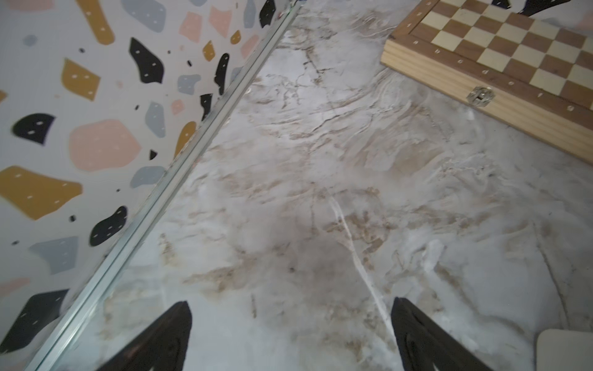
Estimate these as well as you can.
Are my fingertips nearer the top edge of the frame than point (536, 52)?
No.

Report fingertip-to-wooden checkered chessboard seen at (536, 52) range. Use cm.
34.4 centimetres.

